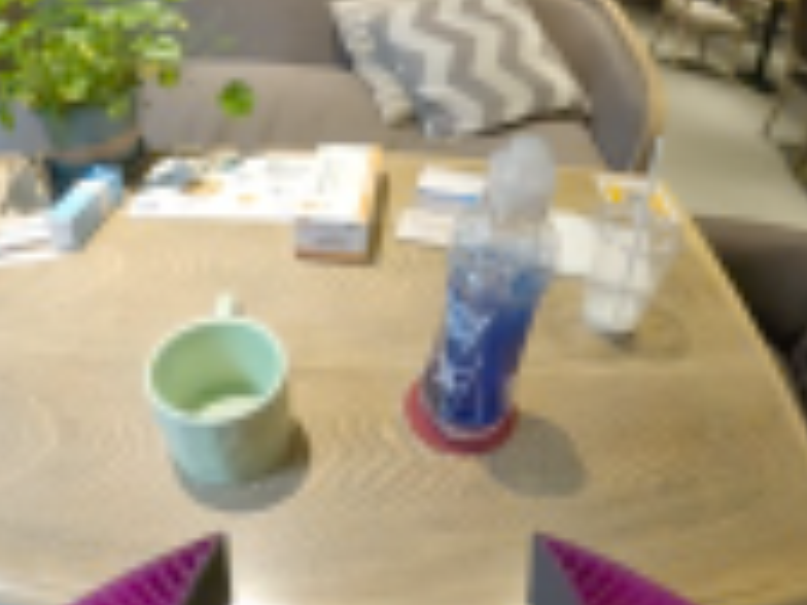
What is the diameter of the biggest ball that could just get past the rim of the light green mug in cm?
9
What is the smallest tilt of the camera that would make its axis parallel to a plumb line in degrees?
49
